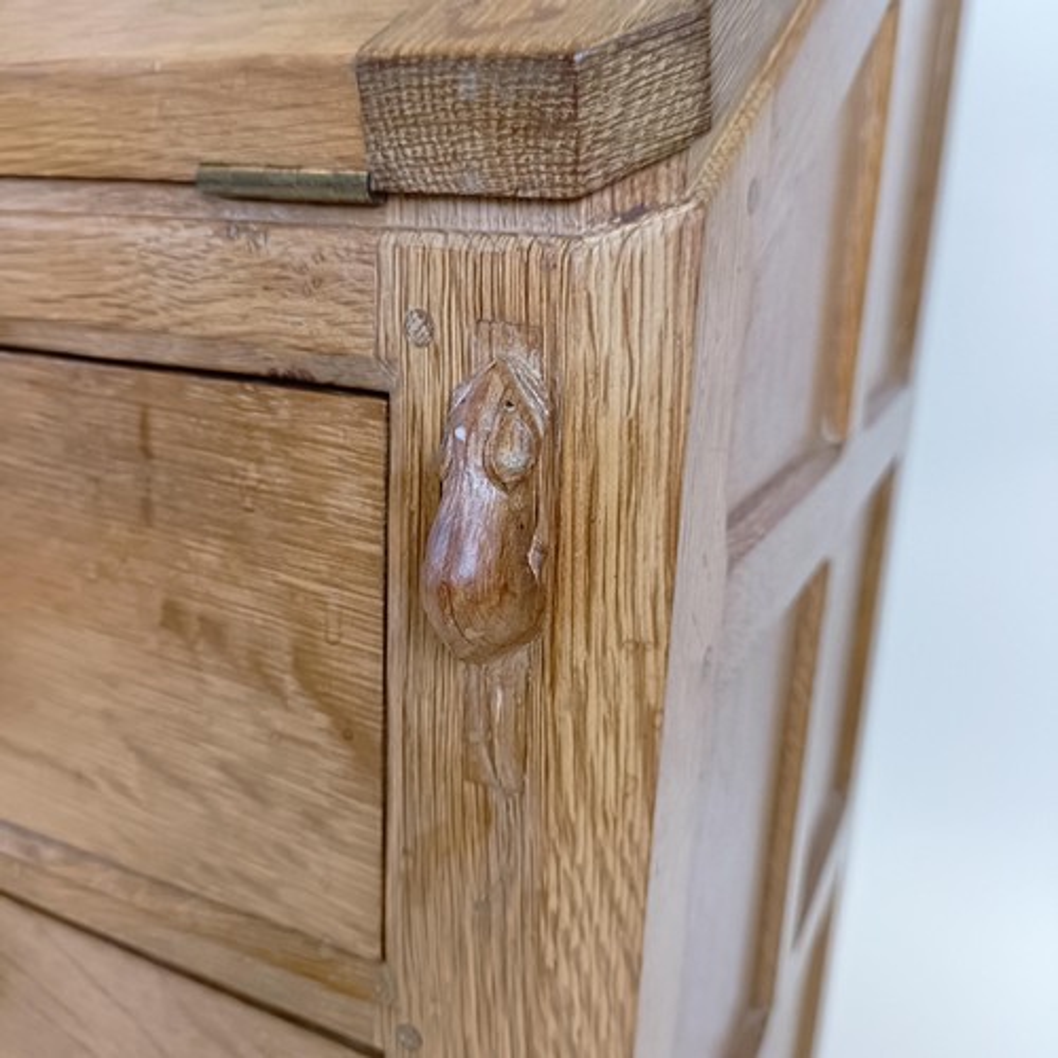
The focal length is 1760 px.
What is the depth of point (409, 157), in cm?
29.4
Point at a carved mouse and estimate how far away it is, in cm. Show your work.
Pixel: (489, 515)
Endpoints: (477, 661), (504, 356)
Apparent size = √((504 - 477)² + (661 - 356)²) = 306 px
True size ≈ 5.2 cm
Distance = focal length · true size / apparent size = 1760 · 5.2 / 306 = 29.9 cm
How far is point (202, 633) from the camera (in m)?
0.343
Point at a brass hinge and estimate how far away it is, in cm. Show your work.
Pixel: (286, 185)
Endpoints: (195, 176), (384, 195)
Apparent size = √((384 - 195)² + (195 - 176)²) = 190 px
True size ≈ 3.3 cm
Distance = focal length · true size / apparent size = 1760 · 3.3 / 190 = 30.6 cm
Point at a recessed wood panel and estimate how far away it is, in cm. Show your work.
Pixel: (841, 686)
Endpoints: (803, 915), (887, 479)
Apparent size = √((887 - 803)² + (915 - 479)²) = 444 px
True size ≈ 14.4 cm
Distance = focal length · true size / apparent size = 1760 · 14.4 / 444 = 57.1 cm
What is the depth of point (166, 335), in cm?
32.9
